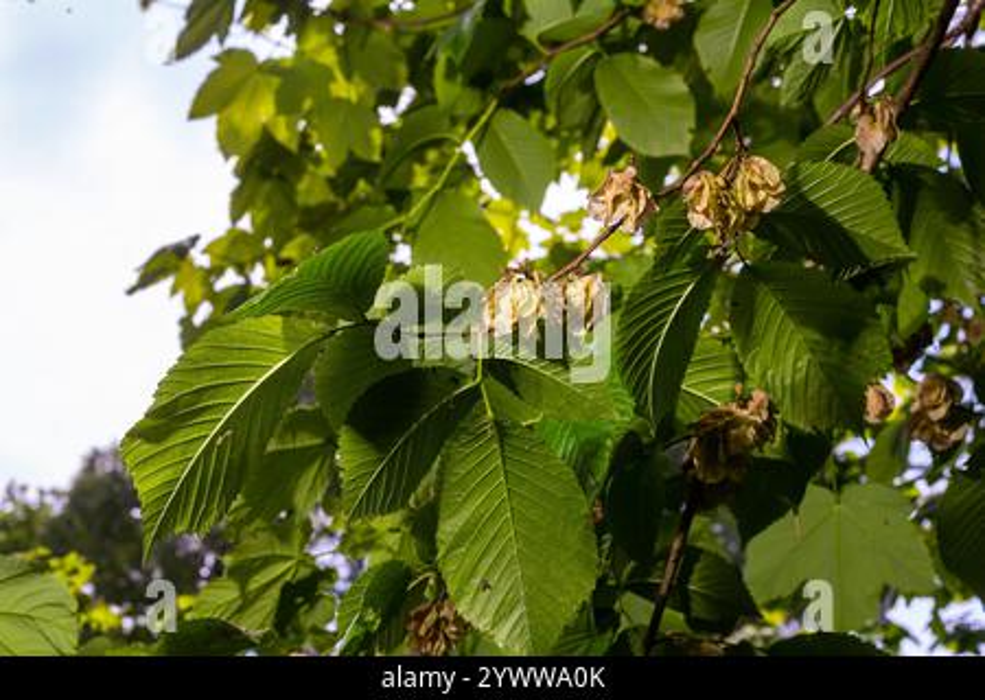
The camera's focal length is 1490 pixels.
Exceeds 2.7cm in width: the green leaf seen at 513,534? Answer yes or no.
Yes.

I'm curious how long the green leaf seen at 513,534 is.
10.2cm.

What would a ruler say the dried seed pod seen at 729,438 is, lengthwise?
4.9cm.

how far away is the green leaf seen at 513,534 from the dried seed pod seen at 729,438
12.8cm.

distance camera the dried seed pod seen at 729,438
68.5cm.

